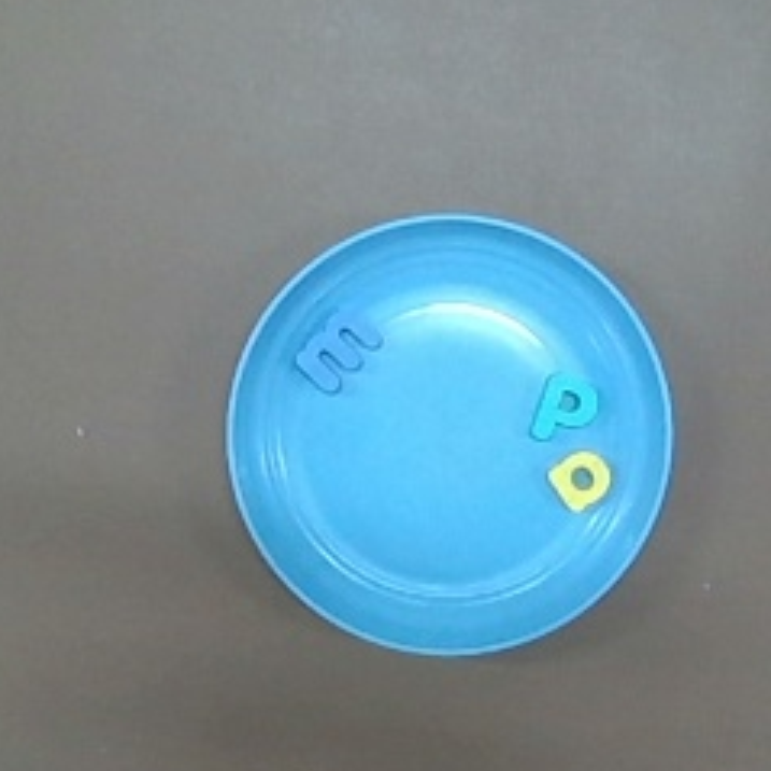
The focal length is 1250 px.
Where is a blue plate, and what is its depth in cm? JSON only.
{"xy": [424, 540], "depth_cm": 58.2}
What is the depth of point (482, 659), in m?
0.601
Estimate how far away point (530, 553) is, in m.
0.581
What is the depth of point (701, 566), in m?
0.590
